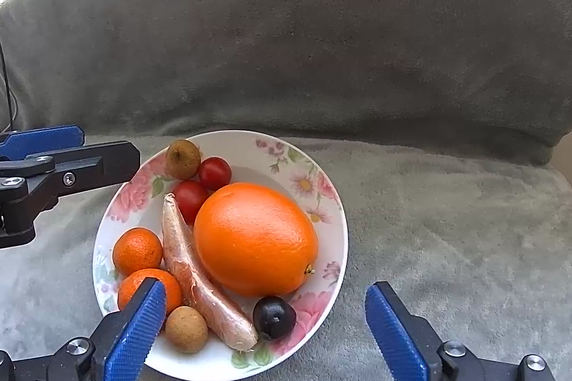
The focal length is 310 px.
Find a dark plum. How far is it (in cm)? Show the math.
Position in the image: (275, 317)
Endpoints: (252, 318), (296, 318)
Apparent span = 296 − 252 = 44 px
Real span ≈ 2.4 cm
Distance = focal length × real span ÷ apparent span = 310 × 2.4 ÷ 44 = 16.9 cm
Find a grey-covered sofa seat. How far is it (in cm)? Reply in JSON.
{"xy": [466, 237], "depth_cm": 19.7}
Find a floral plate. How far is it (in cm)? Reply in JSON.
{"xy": [328, 206], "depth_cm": 20.0}
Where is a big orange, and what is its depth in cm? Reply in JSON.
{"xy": [257, 239], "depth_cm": 16.1}
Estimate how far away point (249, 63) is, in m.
0.23
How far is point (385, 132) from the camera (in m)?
0.25
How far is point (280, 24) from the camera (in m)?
0.20
